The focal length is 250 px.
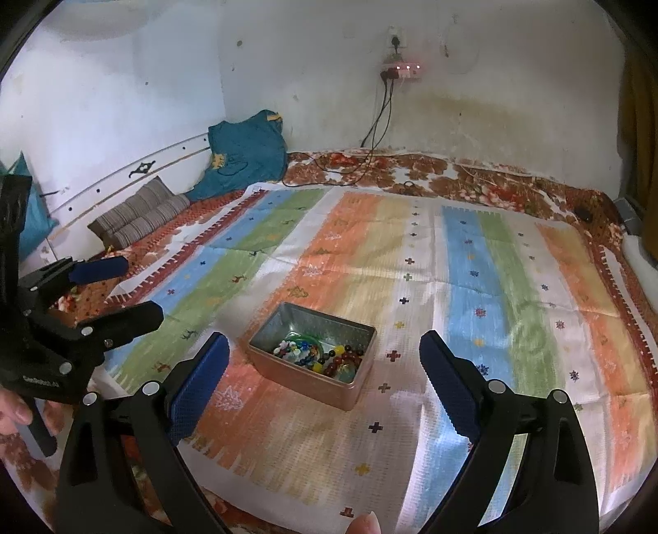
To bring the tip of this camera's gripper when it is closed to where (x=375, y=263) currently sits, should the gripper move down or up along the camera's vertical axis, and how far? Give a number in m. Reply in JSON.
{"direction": "up", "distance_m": 0.046}

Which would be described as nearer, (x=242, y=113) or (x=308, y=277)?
(x=308, y=277)

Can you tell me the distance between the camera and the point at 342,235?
0.60 m

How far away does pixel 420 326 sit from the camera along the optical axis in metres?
0.36

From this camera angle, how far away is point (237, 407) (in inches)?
10.81

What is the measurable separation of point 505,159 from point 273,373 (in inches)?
43.92

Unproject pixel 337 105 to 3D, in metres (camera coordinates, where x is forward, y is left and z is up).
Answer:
(0.955, -0.042, 0.726)

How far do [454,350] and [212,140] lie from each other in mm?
1341

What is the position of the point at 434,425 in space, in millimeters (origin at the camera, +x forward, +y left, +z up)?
(236, -125, -184)

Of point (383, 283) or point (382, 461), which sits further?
point (383, 283)

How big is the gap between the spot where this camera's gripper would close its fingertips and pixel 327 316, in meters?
0.20

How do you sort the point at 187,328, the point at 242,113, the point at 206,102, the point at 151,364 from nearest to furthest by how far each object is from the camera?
1. the point at 151,364
2. the point at 187,328
3. the point at 206,102
4. the point at 242,113

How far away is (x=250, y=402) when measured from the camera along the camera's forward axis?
28.3cm

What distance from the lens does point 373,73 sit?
807 millimetres

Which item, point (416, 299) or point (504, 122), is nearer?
point (416, 299)

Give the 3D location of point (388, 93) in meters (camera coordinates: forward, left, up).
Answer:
(0.833, -0.244, 0.720)

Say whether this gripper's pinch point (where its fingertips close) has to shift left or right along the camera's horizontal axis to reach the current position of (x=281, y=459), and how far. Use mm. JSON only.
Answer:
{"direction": "left", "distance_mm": 53}

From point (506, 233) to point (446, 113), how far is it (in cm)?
57.8

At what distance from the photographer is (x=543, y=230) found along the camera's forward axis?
0.57 m

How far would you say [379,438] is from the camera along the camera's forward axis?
23.3 centimetres

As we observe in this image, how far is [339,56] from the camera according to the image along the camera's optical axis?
80.1 cm

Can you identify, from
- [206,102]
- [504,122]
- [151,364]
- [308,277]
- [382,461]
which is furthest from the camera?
[206,102]

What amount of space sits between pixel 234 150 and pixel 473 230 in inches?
40.66

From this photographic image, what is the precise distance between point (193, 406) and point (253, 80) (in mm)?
1422

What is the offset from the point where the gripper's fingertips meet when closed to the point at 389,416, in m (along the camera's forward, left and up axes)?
(0.125, -0.070, -0.137)

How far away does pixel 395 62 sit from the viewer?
71.5cm

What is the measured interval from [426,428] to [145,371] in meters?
0.41
